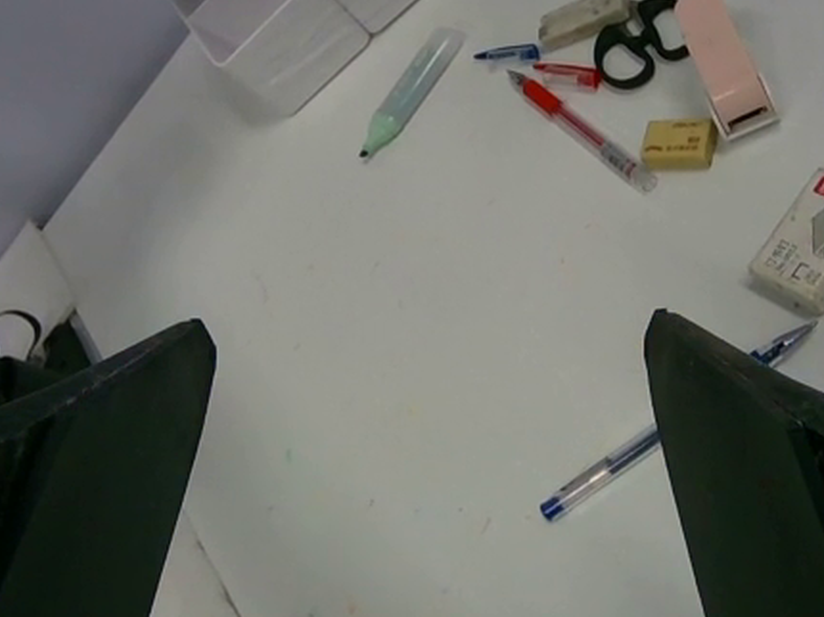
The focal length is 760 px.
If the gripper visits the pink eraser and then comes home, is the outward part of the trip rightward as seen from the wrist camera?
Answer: yes
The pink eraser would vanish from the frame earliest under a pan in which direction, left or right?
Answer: left
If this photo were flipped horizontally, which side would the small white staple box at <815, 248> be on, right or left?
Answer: left
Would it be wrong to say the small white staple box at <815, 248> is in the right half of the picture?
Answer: no
